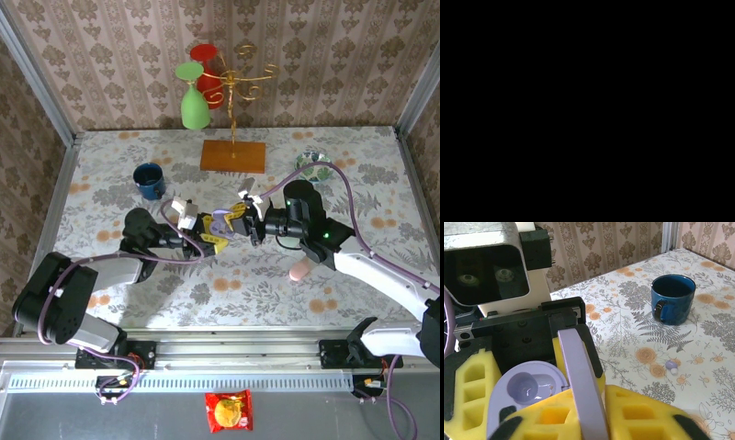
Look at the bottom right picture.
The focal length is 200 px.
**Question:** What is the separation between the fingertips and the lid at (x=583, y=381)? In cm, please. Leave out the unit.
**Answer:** 2.9

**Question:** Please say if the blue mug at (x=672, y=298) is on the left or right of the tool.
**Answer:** right

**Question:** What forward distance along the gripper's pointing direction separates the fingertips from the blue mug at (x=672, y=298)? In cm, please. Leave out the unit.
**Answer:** 29.4

